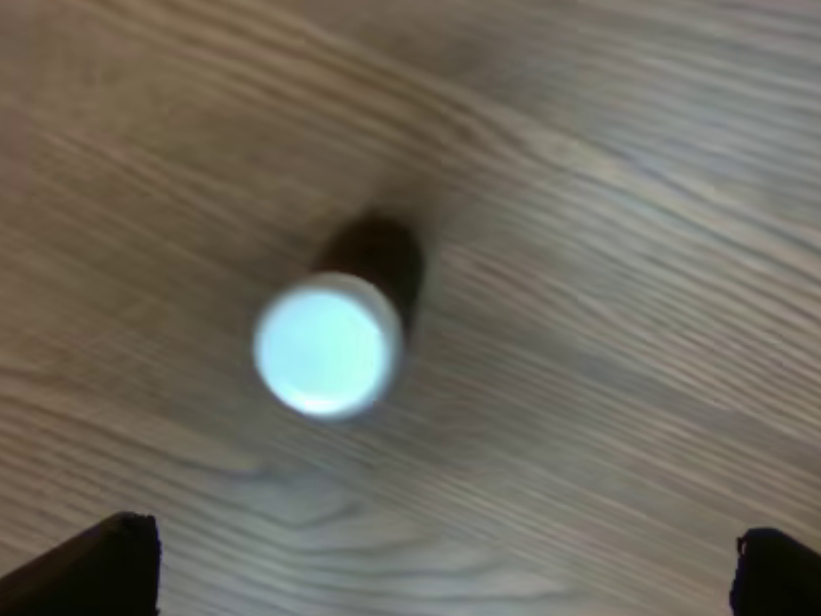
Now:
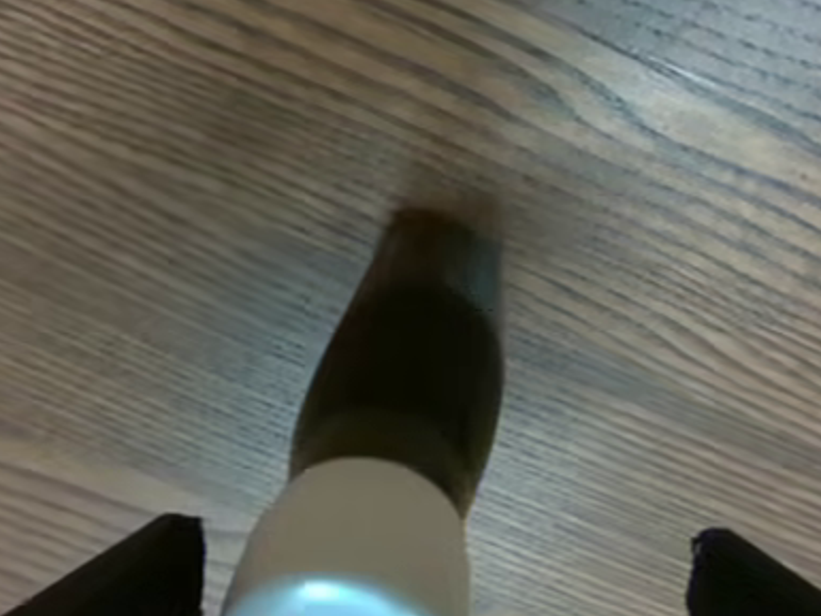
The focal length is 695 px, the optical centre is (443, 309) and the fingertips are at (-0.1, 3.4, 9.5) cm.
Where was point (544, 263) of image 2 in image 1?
[469, 248]
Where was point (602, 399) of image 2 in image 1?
[512, 350]
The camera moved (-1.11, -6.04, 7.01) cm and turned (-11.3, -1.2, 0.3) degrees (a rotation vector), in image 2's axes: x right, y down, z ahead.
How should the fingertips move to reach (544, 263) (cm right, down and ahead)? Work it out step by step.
In image 1: (469, 248)
Lens distortion: small
Corrected for the turn = (469, 248) rotated by (11.3, 1.2, -0.3) degrees = (484, 105)
Parallax in y = 105 - 263 = -158 px
Pixels from centre = 105 - 309 = -204 px
Depth = (focal length * move down - pixels from centre * move ahead) / parallax = (695 * (-6.04) - (-204) * 7.01) / (-158) = (-4197.8 - (-1430.04)) / (-158) = -2767.76 / (-158) = 17.5 cm
Right of the camera = (x - centre x) * depth / focal length = (544 - 443) * 17.5 / 695 = 2.5 cm
Down from the camera = (y - centre y) * depth / focal length = (263 - 309) * 17.5 / 695 = -1.2 cm
Offset = (right, down, depth) - fingertips = (2.5, -1.2, 17.5) - (-0.1, 3.4, 9.5) = (2.6, -4.6, 8.0) cm
Is that point where the fingertips would close? no
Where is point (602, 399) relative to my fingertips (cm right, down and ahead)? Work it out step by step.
In image 1: (512, 350)
Lens distortion: small
Corrected for the turn = (512, 350) rotated by (11.3, 1.2, -0.3) degrees = (527, 212)
Parallax in y = 212 - 399 = -187 px
Pixels from centre = 212 - 309 = -97 px
Depth = (focal length * move down - pixels from centre * move ahead) / parallax = (695 * (-6.04) - (-97) * 7.01) / (-187) = (-4197.8 - (-679.97)) / (-187) = -3517.83 / (-187) = 18.8 cm
Right of the camera = (x - centre x) * depth / focal length = (602 - 443) * 18.8 / 695 = 4.3 cm
Down from the camera = (y - centre y) * depth / focal length = (399 - 309) * 18.8 / 695 = 2.4 cm
Offset = (right, down, depth) - fingertips = (4.3, 2.4, 18.8) - (-0.1, 3.4, 9.5) = (4.4, -1.0, 9.3) cm
Is that point where the fingertips would close? no
